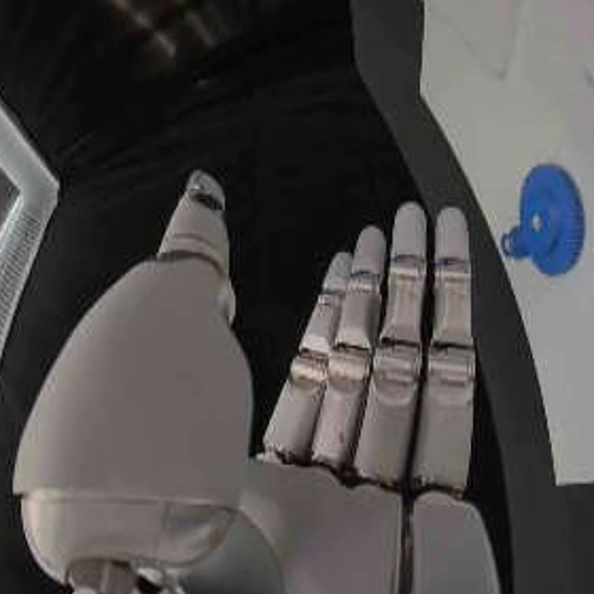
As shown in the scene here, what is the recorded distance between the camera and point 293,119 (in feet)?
3.332

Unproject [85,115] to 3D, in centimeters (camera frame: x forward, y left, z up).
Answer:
(112.9, 107.9, 78.2)

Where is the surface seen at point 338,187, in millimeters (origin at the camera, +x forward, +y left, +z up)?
(867, -131, 268)

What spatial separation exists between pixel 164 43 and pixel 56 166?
3.298ft

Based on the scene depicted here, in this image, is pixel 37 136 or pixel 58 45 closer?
pixel 58 45

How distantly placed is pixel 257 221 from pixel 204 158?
0.391m

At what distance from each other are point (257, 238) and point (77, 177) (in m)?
1.348

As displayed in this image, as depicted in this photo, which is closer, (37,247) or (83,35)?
(83,35)

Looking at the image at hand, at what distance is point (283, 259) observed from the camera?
0.823 metres

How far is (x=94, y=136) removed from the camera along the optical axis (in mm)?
1219

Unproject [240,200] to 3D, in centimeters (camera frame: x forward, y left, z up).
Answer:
(93.7, 18.6, 26.3)

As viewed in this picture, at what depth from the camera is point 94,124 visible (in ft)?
3.839

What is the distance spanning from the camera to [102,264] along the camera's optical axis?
101.5 centimetres

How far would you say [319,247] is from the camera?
0.811m

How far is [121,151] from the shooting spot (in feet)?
4.169

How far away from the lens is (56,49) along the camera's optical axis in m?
0.859

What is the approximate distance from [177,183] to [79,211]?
0.679 meters

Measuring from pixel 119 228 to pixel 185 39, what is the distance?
721mm

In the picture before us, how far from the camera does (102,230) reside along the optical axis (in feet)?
3.576

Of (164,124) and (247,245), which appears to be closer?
(247,245)

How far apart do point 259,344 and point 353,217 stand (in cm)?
39.2
